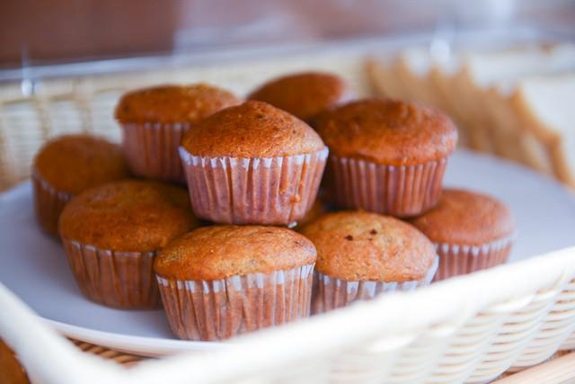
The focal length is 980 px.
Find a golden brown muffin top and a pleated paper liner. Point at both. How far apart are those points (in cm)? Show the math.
Golden brown muffin top: pixel (233, 253), depth ≈ 41.7 cm
Pleated paper liner: pixel (236, 302), depth ≈ 42.1 cm
Gap in the image plane ≈ 2.1 cm
Depth gap = 42.1 − 41.7 = 0.4 cm
Straight-line distance = √(gap in the image plane² + depth gap²) = √(2.1² + 0.4²) = 2.1 cm
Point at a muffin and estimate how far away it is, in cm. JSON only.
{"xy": [234, 280], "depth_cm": 41.5}
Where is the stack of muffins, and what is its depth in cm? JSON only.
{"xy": [263, 205], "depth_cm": 45.3}
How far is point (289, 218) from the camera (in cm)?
46.1
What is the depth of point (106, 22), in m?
0.60
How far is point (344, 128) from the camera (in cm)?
50.0
